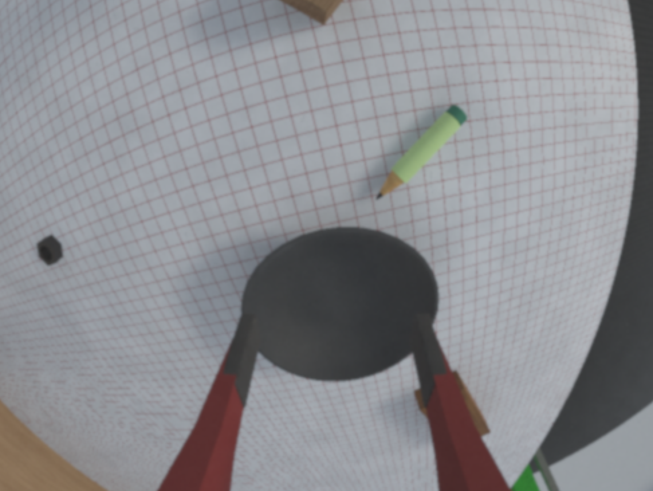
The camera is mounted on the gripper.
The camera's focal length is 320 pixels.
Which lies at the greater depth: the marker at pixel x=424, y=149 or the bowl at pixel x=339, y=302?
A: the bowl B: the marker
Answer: A
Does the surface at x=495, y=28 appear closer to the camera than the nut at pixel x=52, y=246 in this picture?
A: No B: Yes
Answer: B
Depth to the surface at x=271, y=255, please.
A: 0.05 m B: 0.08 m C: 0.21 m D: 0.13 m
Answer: C
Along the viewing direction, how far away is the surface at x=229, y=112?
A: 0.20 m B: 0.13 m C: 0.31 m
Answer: A
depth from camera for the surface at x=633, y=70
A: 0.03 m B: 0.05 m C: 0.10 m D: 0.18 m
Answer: D
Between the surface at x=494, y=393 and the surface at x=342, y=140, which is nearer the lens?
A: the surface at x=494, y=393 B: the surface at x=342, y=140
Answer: B
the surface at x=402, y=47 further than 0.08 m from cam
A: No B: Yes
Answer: B
